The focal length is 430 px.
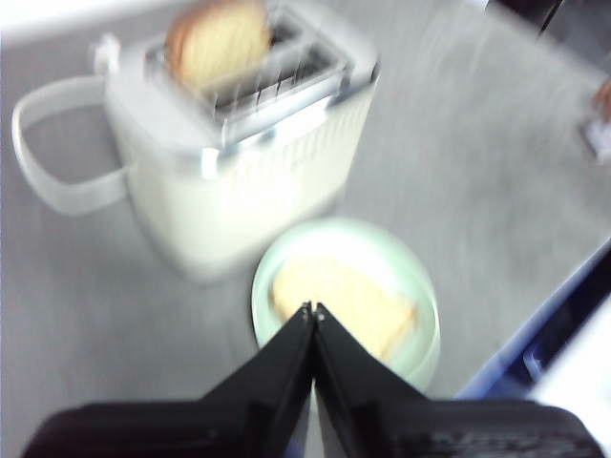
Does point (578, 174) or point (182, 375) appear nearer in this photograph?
point (182, 375)

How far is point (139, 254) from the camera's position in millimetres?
491

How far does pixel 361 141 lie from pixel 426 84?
20.2 cm

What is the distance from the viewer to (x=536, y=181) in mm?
648

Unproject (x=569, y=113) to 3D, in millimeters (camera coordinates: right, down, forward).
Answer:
(448, -204, 761)

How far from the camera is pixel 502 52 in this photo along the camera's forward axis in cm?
84.2

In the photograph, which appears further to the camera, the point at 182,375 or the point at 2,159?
the point at 2,159

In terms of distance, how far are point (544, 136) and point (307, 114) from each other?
0.509 meters

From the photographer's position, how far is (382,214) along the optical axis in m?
0.568

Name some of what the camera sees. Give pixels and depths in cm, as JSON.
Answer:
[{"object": "plate", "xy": [287, 256], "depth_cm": 49.5}]

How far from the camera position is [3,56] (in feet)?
2.141

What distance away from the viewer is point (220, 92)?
39.3 cm

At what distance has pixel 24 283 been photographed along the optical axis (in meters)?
0.453

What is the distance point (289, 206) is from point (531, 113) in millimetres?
514

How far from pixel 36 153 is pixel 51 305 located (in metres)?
0.228

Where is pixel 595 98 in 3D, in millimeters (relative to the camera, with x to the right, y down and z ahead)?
(516, -239, 794)

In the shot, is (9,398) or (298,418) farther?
(9,398)

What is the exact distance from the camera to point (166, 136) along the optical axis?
0.351m
